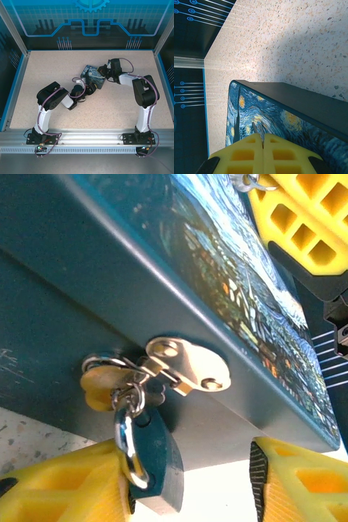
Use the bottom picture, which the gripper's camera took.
From the brass tag at [99, 384], how far is the hasp at [188, 364]?

2.4cm.

Judging from the image, how far is the small bluish-grey padlock at [152, 464] from point [210, 475]?

9.4cm.

Estimate the camera's range to the small bluish-grey padlock at [152, 464].

7.6cm.

